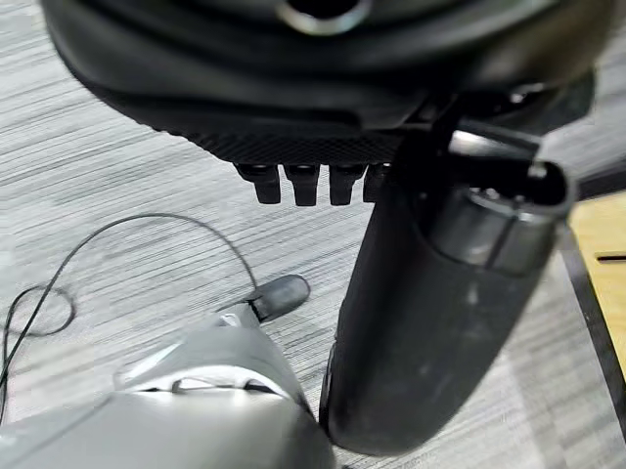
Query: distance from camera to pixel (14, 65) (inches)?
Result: 22.6in
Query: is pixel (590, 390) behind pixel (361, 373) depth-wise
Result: yep
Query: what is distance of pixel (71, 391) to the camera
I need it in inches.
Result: 21.3in
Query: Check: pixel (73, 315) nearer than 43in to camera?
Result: yep
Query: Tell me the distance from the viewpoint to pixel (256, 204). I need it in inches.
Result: 24.0in
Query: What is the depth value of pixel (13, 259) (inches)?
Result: 21.4in
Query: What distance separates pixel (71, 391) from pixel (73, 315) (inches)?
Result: 5.5in
